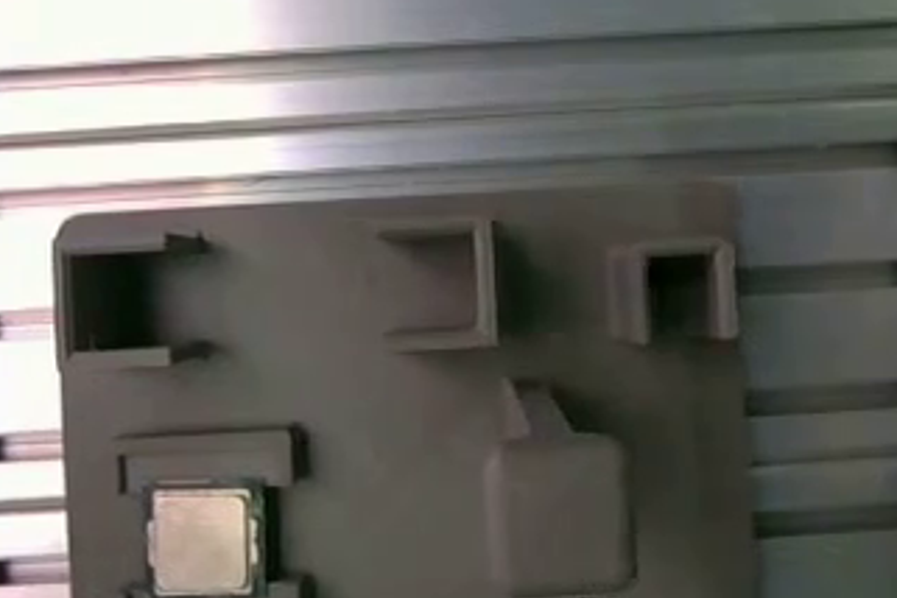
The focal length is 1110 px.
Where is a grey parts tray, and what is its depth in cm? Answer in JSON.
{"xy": [373, 431], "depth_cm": 35.4}
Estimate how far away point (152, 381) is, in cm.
35.5
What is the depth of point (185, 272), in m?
0.357
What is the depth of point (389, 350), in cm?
35.5
